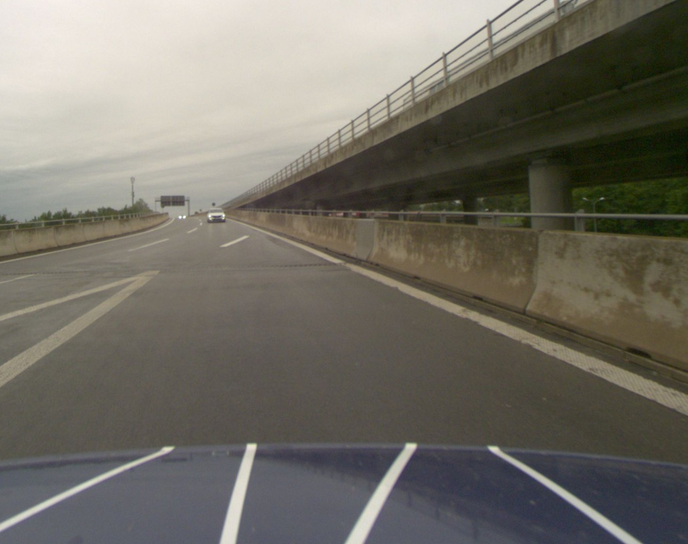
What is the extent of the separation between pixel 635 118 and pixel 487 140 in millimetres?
5889

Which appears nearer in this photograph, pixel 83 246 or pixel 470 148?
pixel 470 148

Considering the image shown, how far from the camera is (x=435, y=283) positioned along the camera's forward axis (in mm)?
8255

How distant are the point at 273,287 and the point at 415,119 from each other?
29.8 feet

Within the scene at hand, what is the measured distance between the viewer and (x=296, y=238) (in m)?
20.2

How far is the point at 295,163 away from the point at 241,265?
981 inches

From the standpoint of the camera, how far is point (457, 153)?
2058 centimetres

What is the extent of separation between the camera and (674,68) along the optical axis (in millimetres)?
11104

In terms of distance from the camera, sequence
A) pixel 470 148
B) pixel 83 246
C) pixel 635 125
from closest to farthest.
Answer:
pixel 635 125 → pixel 470 148 → pixel 83 246

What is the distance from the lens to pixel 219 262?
1409 cm

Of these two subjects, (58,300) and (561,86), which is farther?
(561,86)

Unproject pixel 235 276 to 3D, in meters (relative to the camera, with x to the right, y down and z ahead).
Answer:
(-2.69, 0.12, 11.27)

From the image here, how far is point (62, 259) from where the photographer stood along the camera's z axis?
16.1 metres

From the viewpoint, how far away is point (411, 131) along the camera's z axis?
53.9 feet

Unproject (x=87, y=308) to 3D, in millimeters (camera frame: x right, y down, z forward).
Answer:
(-4627, 691, 7889)

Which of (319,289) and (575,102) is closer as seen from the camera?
(319,289)

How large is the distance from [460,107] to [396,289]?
6639 mm

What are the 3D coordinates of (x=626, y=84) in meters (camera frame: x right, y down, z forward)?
(6.49, -4.51, 12.19)

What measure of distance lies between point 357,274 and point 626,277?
260 inches

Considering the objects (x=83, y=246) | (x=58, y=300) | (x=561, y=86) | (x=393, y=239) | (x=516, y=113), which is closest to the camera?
(x=58, y=300)

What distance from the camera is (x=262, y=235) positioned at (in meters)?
25.9

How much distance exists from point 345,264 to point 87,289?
6.54 meters

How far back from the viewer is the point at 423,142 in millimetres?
19453
